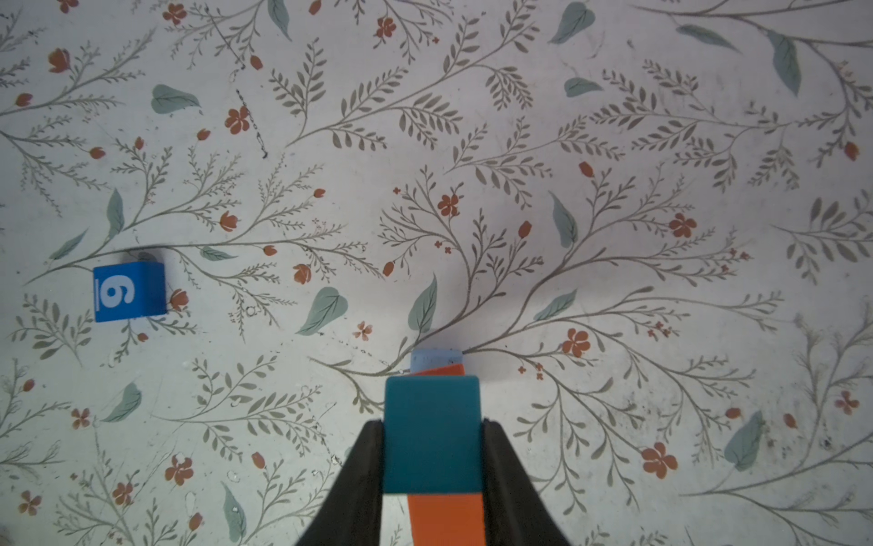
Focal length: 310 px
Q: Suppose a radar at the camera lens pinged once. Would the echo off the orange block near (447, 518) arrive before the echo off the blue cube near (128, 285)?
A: yes
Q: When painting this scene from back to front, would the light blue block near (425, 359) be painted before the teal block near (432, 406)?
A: yes
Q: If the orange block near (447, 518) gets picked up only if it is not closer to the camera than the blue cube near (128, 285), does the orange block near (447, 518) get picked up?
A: no
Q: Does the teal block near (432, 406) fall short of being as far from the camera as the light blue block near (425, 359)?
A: yes
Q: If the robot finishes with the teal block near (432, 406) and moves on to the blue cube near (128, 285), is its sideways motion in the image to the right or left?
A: left
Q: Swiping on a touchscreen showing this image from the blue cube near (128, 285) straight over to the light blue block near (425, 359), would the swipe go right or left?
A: right
